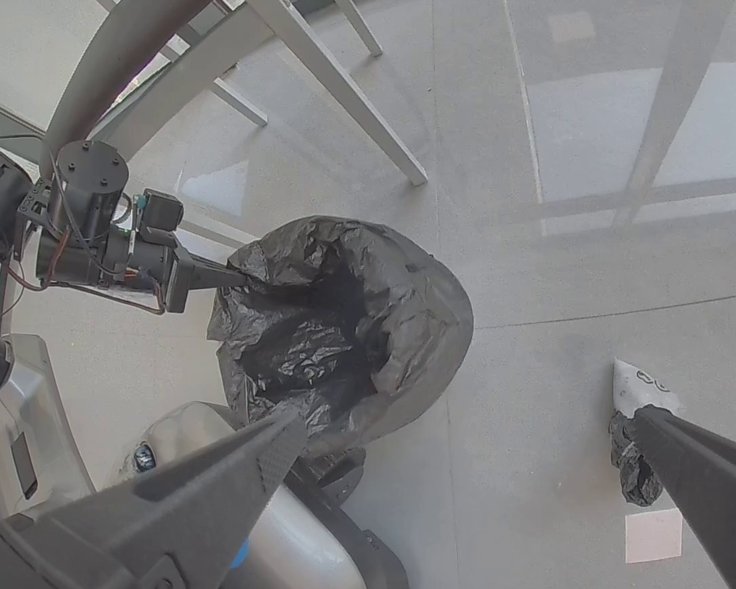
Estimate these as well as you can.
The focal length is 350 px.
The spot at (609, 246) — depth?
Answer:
around 0.41 meters
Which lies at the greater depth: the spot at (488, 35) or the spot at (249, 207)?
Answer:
the spot at (249, 207)
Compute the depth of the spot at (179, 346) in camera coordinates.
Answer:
around 0.85 meters
